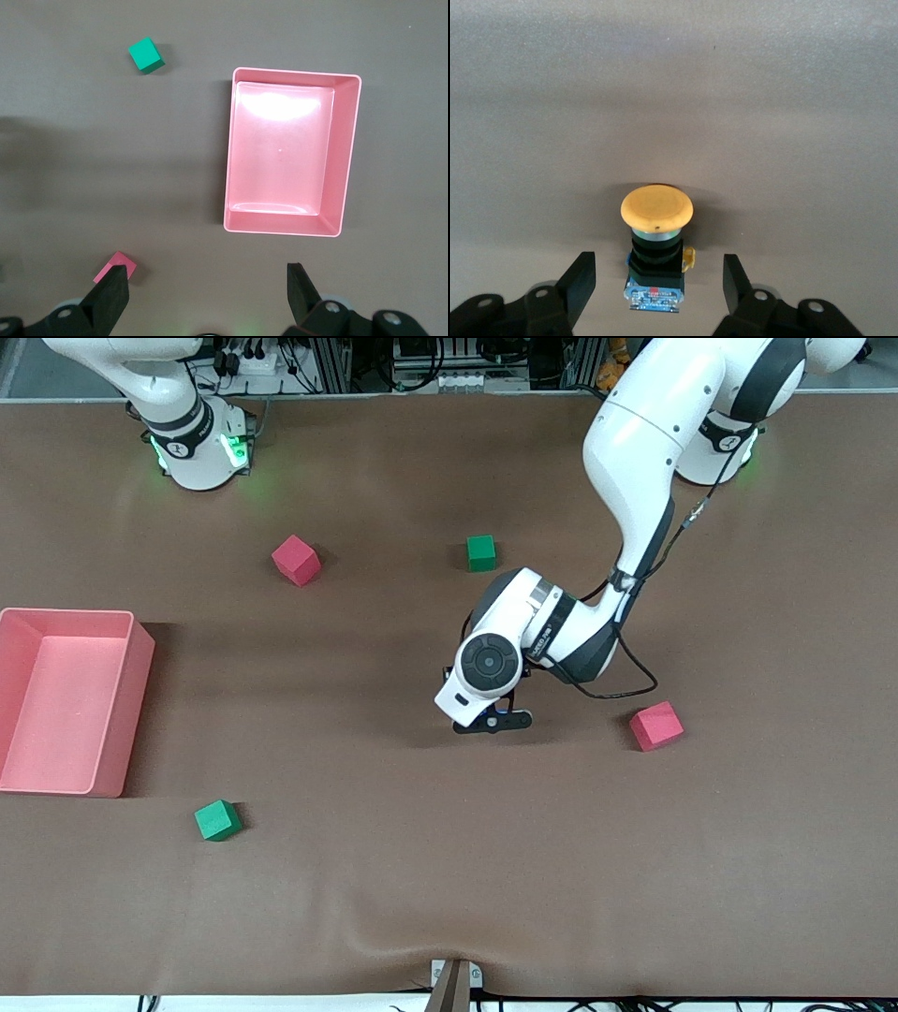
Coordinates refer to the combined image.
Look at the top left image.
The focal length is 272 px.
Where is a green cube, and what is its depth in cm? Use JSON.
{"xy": [146, 54], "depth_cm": 54.1}
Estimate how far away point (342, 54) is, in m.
0.590
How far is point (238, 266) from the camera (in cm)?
67.7
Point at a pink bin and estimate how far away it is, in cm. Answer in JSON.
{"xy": [347, 153], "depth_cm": 54.1}
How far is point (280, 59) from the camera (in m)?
0.593
